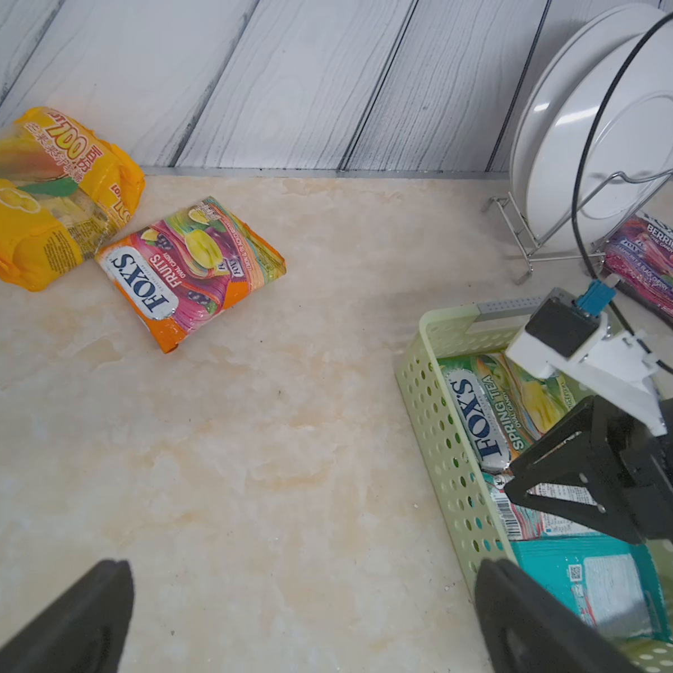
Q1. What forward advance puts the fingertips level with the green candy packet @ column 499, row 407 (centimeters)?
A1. Around 24.1 cm.

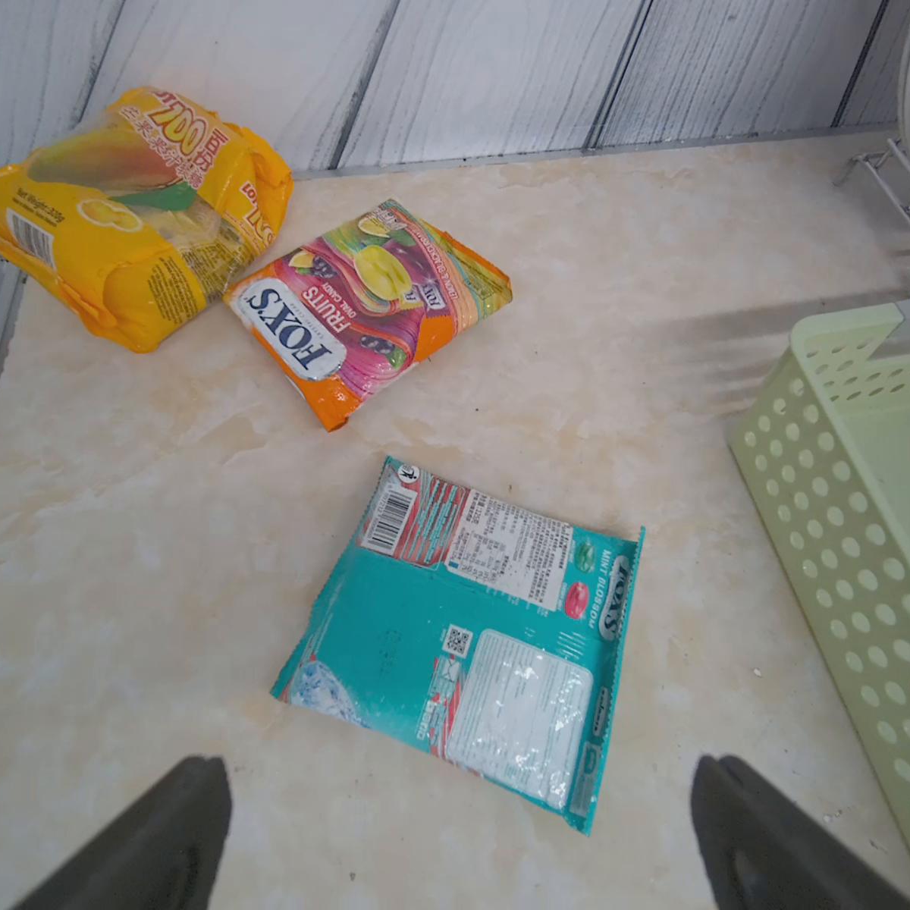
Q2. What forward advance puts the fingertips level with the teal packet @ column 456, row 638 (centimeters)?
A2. Around 13.0 cm.

